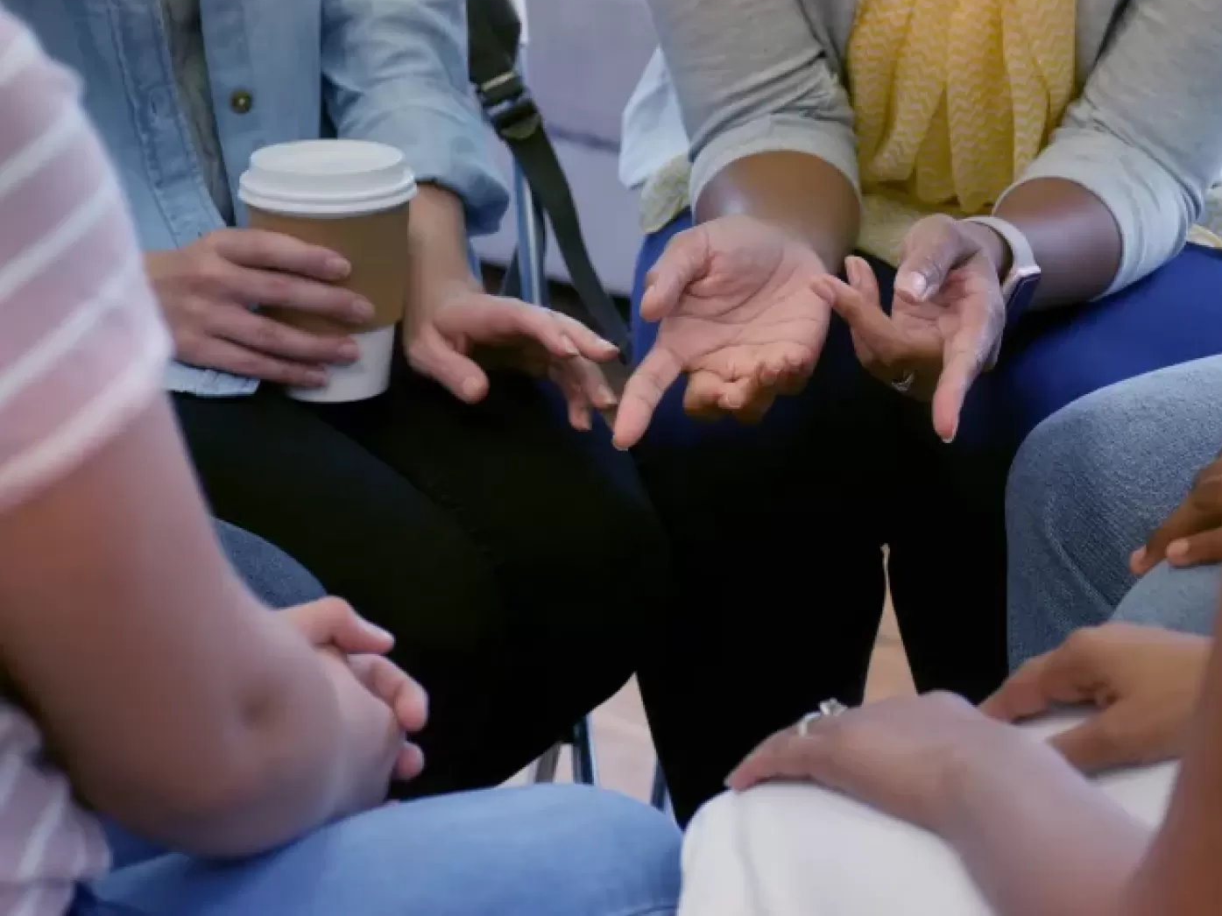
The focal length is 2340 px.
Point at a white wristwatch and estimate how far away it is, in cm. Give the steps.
Pixel: (1016, 271)
Endpoints: (1003, 218), (1025, 314)
Apparent size = √((1025 − 1003)² + (314 − 218)²) = 98 px
Physical size ≈ 5.5 cm
Depth = focal length × physical size / apparent size = 2340 × 5.5 / 98 = 131.3 cm
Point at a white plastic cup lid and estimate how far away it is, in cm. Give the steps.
Pixel: (327, 179)
Endpoints: (239, 179), (414, 178)
Apparent size = √((414 − 239)² + (179 − 178)²) = 175 px
Physical size ≈ 8.8 cm
Depth = focal length × physical size / apparent size = 2340 × 8.8 / 175 = 117.7 cm
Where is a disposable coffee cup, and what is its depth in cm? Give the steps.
Pixel: (350, 229)
Endpoints: (320, 141), (377, 393)
Apparent size = √((377 − 320)² + (393 − 141)²) = 258 px
Physical size ≈ 13.1 cm
Depth = focal length × physical size / apparent size = 2340 × 13.1 / 258 = 118.8 cm
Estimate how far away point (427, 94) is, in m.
1.361
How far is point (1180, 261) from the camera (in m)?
1.414
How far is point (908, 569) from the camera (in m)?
1.413
